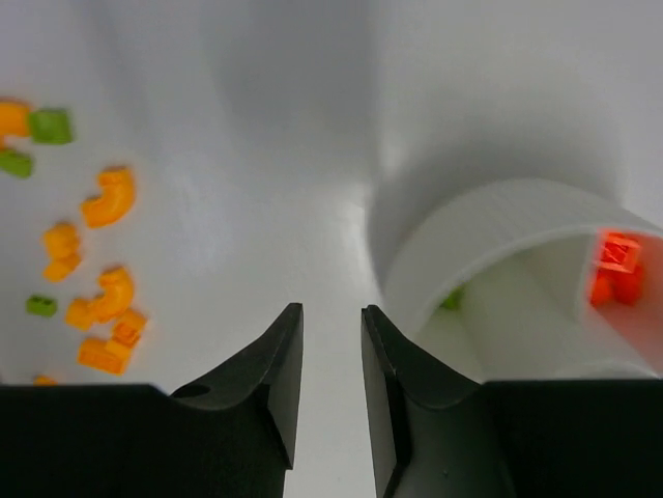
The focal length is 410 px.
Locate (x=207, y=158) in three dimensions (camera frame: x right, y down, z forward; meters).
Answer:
(-0.074, -0.054, 0.230)

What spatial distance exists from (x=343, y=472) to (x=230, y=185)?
0.841ft

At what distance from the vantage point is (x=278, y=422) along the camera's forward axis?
82mm

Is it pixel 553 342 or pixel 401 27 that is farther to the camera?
pixel 401 27

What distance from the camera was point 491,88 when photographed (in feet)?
0.692

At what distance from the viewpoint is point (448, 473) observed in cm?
4.9

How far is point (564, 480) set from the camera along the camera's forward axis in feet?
0.097

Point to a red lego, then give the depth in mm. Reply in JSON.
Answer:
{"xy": [618, 268], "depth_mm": 211}

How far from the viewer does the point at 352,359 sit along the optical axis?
0.949ft

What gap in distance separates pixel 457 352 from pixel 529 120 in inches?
5.13

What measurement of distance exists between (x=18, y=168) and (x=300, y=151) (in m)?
0.161

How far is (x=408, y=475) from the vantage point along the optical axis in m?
0.064

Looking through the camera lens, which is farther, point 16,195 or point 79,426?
point 16,195

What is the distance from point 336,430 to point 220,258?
16.6cm

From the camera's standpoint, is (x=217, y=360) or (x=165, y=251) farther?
(x=217, y=360)

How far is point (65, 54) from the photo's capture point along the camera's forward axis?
20.8 cm

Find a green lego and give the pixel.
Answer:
(453, 300)

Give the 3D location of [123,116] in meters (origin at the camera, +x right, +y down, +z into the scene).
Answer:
(-0.118, -0.075, 0.221)

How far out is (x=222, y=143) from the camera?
22.6 centimetres
